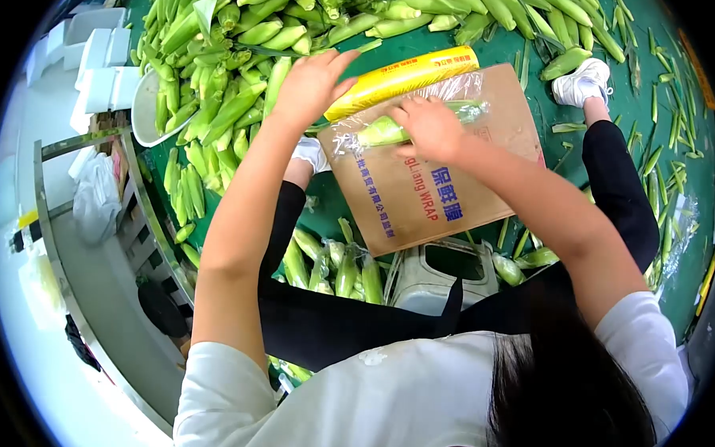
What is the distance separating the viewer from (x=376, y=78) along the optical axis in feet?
1.674

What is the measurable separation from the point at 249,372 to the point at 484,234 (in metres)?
0.667

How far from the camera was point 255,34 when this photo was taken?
0.416m

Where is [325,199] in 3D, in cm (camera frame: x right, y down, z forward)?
(-9.8, -7.4, 74.5)

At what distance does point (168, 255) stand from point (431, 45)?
1317mm

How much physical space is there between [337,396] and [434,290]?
0.326 m

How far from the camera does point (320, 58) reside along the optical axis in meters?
0.285

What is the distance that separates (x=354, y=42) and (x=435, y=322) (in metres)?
0.724

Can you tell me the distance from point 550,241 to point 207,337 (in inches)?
15.62

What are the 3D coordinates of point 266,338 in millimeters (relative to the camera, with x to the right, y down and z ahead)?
(-151, 190, 354)

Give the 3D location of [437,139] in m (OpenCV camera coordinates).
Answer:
(0.120, -0.126, 0.340)

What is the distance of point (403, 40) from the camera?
53.3cm

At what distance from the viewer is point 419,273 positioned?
0.502 meters

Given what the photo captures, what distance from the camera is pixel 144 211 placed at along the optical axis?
819 mm

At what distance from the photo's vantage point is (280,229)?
1.670 ft

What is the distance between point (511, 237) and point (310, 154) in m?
0.625

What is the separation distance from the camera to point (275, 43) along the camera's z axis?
1.544 ft

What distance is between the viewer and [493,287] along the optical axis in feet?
1.573
